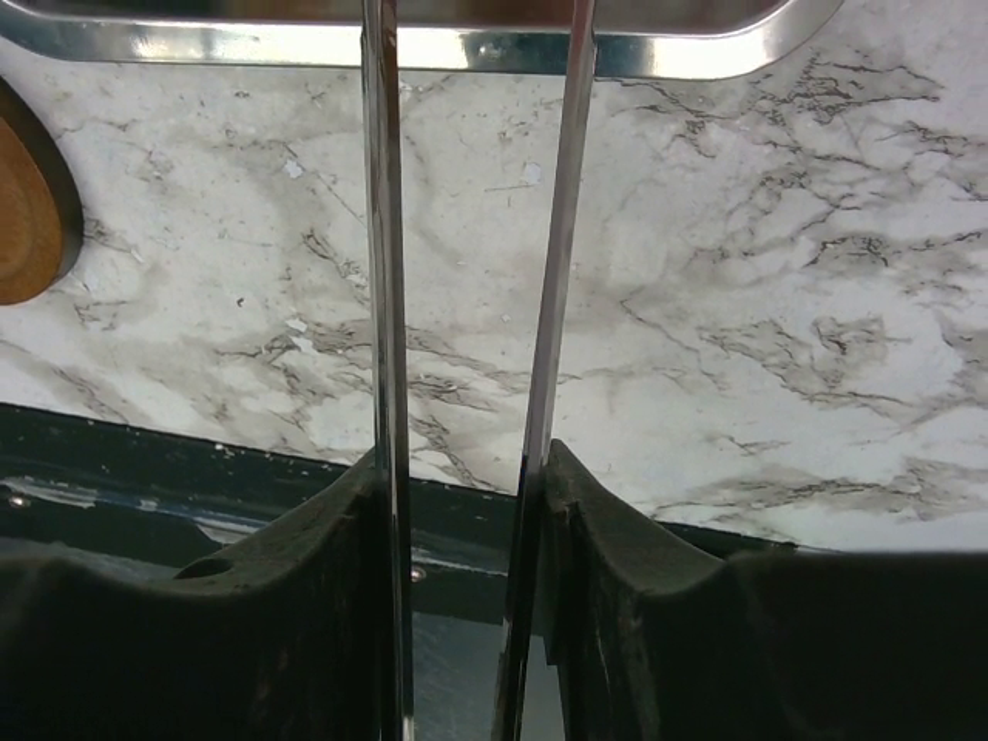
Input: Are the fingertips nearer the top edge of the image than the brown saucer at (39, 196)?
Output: no
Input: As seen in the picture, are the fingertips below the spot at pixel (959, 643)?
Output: no
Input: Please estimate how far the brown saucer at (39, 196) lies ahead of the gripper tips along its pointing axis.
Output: about 10.7 cm
